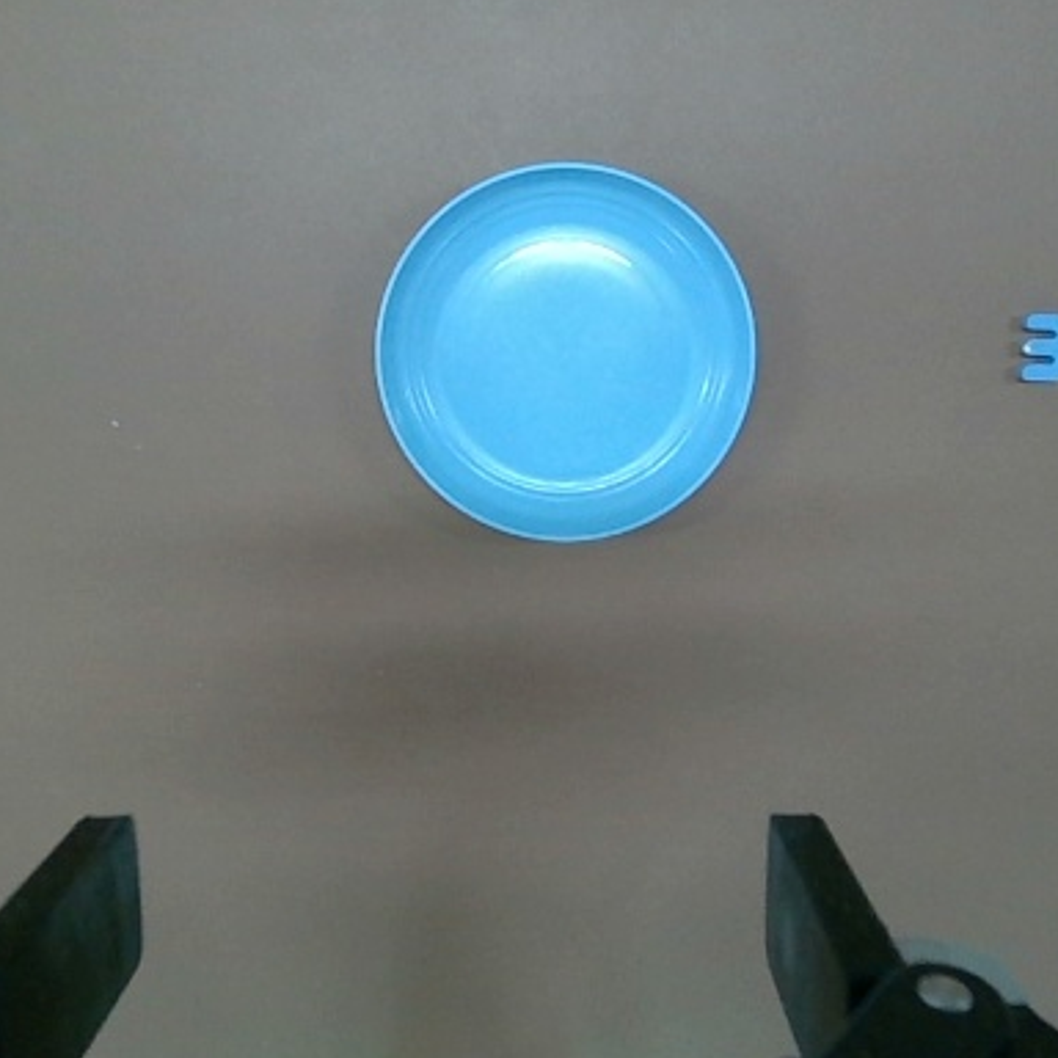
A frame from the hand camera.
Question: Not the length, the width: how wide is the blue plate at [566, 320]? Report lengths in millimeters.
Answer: 195 millimeters.

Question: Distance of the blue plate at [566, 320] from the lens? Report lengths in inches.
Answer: 22.5 inches.

